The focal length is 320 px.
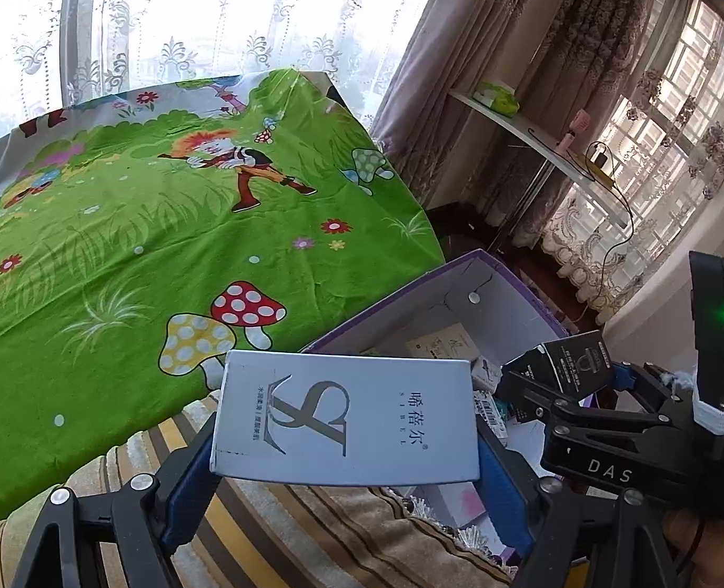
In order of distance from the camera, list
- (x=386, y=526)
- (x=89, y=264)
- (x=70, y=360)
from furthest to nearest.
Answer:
(x=89, y=264) > (x=70, y=360) > (x=386, y=526)

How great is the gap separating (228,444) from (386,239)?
316 mm

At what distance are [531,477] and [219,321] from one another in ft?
0.799

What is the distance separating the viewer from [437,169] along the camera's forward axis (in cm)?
124.6

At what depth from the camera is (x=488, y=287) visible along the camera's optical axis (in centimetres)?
43.0

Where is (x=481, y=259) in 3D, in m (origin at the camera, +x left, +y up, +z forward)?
(-0.160, 0.048, 0.414)

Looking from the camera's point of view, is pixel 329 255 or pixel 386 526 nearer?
pixel 386 526

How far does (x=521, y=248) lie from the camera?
1652 mm

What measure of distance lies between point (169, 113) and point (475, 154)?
134.6 centimetres

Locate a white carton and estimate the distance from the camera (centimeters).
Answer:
(346, 416), 8.8 centimeters

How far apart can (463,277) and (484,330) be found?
85mm

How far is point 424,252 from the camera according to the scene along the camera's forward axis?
0.375m

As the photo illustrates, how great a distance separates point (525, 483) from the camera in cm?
6.4

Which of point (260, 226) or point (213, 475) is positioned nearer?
point (213, 475)

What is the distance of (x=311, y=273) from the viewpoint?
30.5 centimetres

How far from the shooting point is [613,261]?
4.092 ft

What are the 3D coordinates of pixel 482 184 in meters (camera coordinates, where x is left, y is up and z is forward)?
(-0.643, 0.594, 1.580)

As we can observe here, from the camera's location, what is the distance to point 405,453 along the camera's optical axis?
8.4cm
